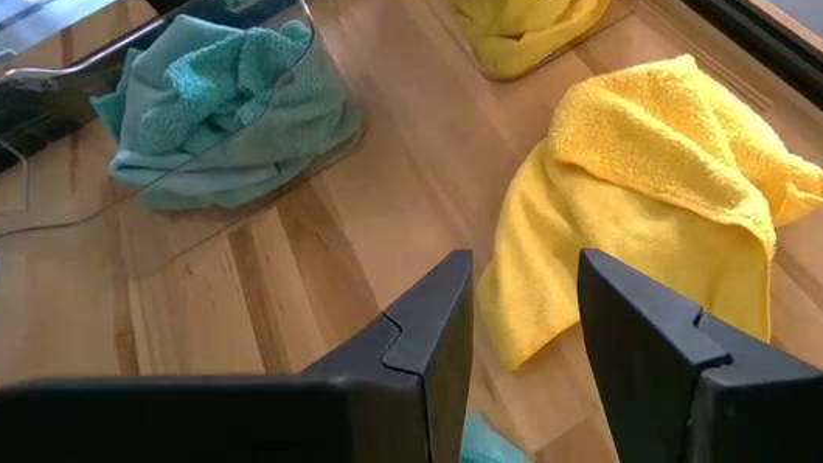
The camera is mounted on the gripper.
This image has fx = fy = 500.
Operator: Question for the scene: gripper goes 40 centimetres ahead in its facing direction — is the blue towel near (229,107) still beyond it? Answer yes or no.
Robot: no
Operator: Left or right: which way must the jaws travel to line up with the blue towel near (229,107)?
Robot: left
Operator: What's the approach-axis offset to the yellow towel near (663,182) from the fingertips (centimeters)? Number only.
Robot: 19.3
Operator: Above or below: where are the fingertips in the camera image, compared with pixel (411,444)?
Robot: above
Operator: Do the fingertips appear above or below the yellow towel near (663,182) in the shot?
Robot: below
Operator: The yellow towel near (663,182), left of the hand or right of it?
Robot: right
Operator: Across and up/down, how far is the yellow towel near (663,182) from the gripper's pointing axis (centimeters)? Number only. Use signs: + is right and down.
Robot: (9.8, 5.2)
